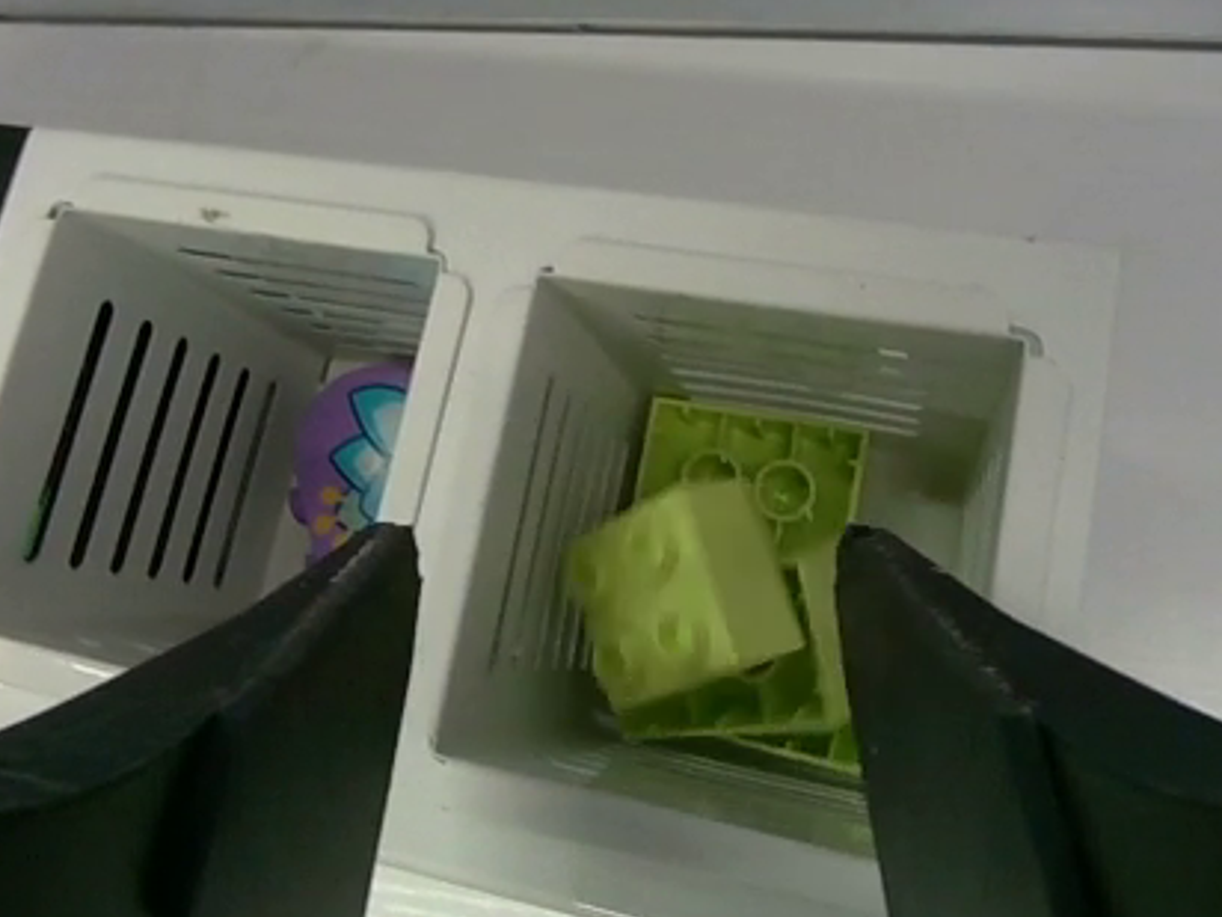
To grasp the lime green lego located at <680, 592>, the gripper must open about 0.035 metres.
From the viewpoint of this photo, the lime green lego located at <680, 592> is 0.199 metres away.
